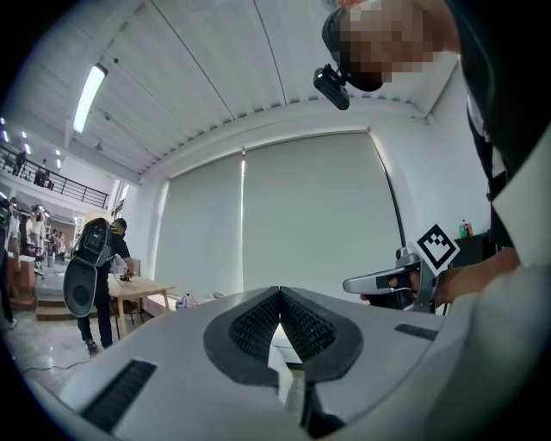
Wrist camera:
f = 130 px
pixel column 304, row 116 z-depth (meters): 1.35
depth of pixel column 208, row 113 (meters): 1.33
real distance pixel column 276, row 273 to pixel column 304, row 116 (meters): 1.85
